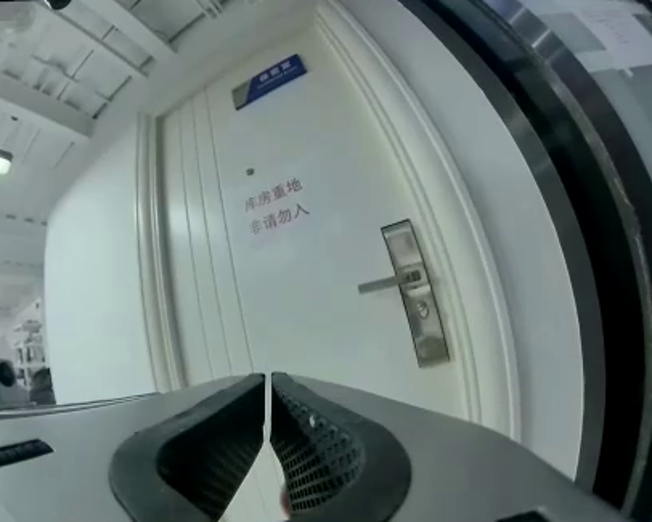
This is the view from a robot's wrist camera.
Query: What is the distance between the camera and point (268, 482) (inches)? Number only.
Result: 21.2
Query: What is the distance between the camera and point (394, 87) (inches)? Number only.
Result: 22.6
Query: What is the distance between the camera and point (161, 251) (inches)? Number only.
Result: 28.2
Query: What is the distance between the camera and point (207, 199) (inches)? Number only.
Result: 28.5
